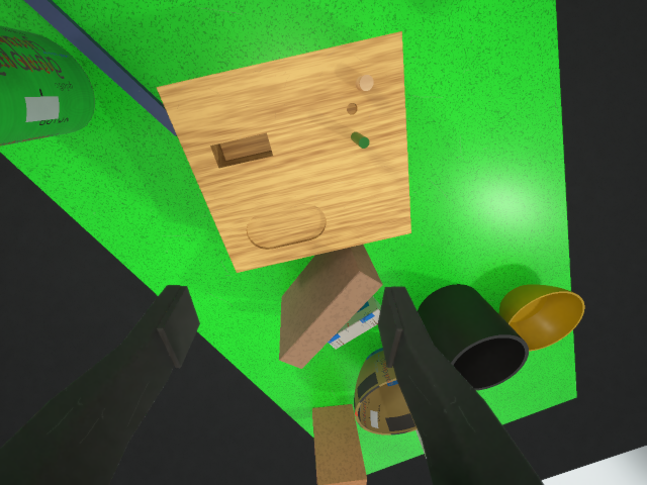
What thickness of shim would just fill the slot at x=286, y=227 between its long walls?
3.6 cm
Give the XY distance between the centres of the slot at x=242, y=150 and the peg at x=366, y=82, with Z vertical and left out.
10.1 cm
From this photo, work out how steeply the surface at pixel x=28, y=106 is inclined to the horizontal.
90°
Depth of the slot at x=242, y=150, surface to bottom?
2.8 cm
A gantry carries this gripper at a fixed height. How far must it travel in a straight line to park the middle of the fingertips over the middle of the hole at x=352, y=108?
7.4 cm
